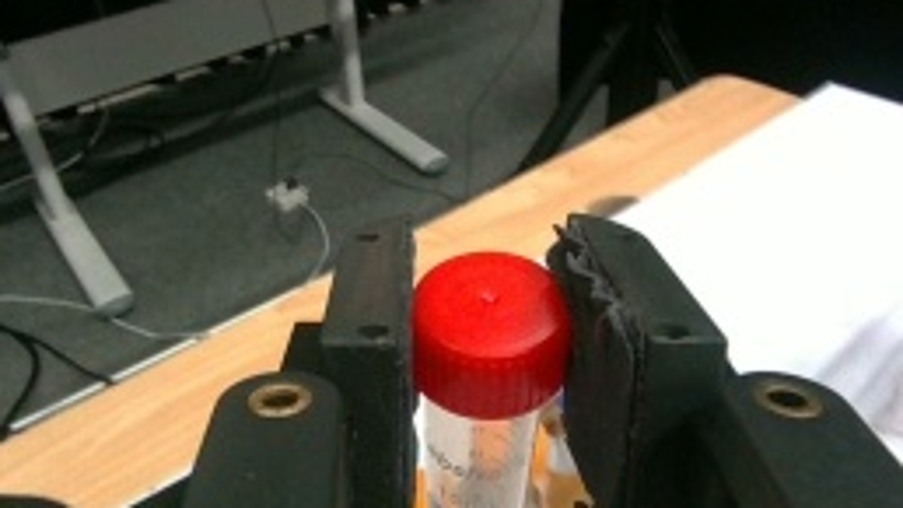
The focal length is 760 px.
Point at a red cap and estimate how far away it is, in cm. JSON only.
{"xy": [491, 327], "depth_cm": 8.9}
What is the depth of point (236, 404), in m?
0.069
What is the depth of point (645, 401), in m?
0.074
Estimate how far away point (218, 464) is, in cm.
6.2
